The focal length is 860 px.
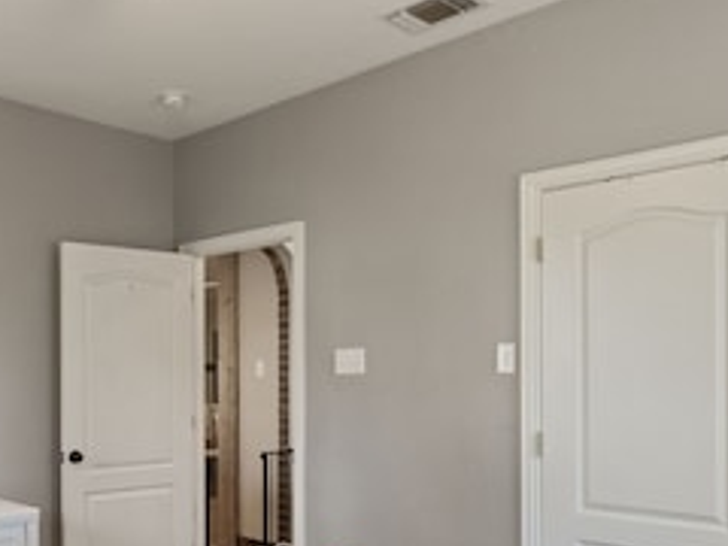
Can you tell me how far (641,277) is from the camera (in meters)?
3.06

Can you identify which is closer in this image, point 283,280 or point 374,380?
point 374,380

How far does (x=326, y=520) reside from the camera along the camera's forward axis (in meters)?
3.82

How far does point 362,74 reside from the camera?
12.8 ft

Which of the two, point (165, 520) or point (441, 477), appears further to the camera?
point (165, 520)

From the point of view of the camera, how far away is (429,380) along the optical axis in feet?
11.7

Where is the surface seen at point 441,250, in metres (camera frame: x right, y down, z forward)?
(0.28, -0.07, 3.58)

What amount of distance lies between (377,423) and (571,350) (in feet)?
3.01

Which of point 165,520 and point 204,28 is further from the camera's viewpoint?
point 165,520

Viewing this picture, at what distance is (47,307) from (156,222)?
0.84 meters

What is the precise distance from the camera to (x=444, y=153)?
361 cm

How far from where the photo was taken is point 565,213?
324 centimetres

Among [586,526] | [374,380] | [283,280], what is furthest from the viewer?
[283,280]

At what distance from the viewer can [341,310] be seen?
12.7ft

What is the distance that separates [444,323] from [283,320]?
8.45ft

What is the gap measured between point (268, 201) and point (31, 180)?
1.14 m

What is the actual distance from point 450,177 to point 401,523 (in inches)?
55.7

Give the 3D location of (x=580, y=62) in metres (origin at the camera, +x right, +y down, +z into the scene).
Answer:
(0.72, -0.71, 3.28)

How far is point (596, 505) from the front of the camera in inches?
121

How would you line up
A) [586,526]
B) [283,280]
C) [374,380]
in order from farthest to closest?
[283,280], [374,380], [586,526]

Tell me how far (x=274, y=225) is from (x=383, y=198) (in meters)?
0.64

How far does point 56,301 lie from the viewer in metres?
4.03

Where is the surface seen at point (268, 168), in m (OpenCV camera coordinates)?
(-0.48, -0.49, 4.24)
